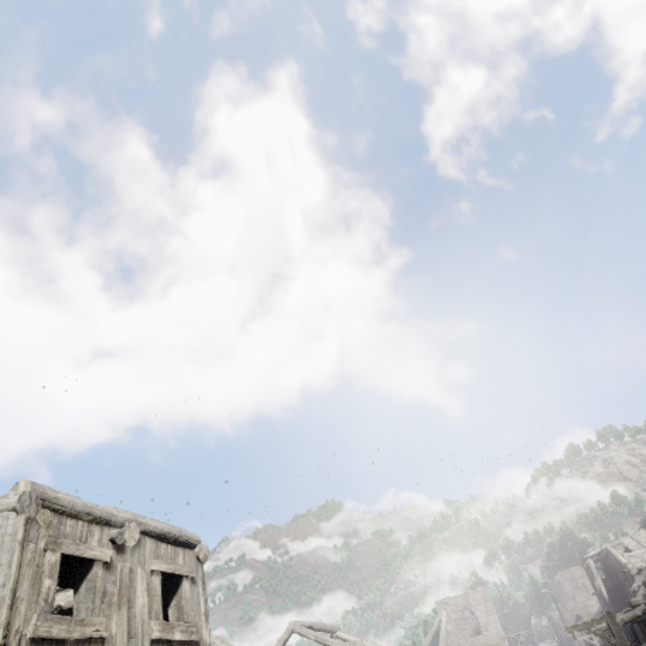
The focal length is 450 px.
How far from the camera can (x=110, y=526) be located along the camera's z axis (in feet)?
28.3

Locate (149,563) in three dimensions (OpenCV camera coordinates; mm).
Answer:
(-3419, 4851, 8989)

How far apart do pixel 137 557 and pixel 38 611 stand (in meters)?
2.26

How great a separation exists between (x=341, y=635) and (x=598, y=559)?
106 feet

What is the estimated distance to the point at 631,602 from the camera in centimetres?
2393

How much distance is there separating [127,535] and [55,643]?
7.30 feet

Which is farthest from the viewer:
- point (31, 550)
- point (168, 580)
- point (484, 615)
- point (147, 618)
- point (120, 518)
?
point (484, 615)

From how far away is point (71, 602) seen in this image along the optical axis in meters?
11.0

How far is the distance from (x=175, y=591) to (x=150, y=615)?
1.10 metres

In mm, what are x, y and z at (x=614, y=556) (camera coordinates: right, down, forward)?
(26506, 21294, 37367)

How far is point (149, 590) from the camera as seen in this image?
8675 mm

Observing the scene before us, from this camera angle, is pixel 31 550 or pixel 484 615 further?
pixel 484 615

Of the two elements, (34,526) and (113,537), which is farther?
(113,537)

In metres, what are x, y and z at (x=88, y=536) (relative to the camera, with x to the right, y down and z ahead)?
(-4.11, 3.84, 8.11)

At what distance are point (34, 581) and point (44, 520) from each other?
92 cm

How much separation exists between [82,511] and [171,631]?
9.62 feet

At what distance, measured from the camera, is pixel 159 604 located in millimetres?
8675

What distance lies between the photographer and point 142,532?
30.2 ft

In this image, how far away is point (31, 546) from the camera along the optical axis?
23.3ft

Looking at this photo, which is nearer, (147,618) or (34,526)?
(34,526)

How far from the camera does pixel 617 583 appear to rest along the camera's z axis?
134ft

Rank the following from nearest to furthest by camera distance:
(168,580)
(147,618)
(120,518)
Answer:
(147,618) < (120,518) < (168,580)

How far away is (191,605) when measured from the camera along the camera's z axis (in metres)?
9.37
